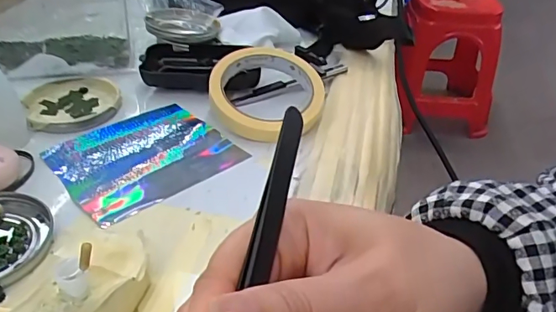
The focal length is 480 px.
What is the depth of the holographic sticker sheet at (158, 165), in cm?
36.8
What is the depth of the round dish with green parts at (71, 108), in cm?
42.0
